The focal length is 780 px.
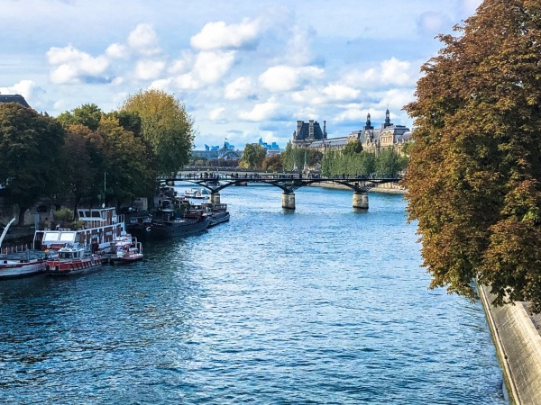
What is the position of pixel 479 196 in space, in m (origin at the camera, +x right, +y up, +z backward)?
(8.43, 0.24, -31.53)

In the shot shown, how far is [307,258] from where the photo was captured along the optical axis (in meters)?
75.2

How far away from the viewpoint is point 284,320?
47.6 m

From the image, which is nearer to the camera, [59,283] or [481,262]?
[481,262]

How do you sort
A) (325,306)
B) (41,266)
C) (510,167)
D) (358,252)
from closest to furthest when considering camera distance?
(510,167) → (325,306) → (41,266) → (358,252)

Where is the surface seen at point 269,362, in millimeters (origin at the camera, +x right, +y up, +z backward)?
(-67, -7932, -38687)

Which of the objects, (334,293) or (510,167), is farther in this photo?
(334,293)

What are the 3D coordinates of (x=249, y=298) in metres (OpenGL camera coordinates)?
(-1.49, -6.73, -54.72)

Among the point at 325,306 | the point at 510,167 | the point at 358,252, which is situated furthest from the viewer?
the point at 358,252

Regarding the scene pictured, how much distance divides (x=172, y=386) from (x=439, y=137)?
54.7 ft

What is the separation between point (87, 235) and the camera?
70.8 meters

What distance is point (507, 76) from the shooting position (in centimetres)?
3113

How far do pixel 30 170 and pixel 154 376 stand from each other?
48391mm

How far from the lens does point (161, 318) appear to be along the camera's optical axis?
4844 cm

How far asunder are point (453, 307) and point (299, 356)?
637 inches

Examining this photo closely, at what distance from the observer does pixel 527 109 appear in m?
30.5

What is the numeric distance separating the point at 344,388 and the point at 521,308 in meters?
11.7

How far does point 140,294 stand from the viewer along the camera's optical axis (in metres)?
56.0

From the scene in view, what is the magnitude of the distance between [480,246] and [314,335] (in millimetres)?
15284

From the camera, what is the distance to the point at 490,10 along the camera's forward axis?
33688mm

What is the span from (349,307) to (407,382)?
16112 mm

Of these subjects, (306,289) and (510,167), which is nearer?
(510,167)

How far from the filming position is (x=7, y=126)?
79.3 m
